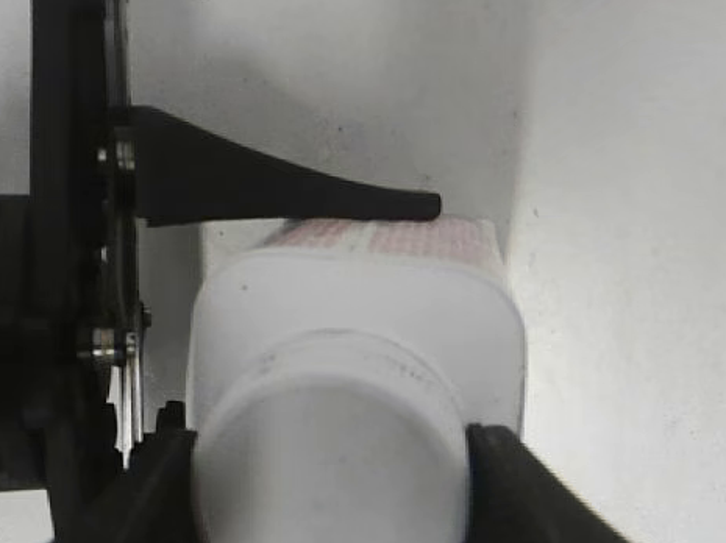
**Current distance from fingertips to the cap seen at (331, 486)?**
Distance is 0.024 m.

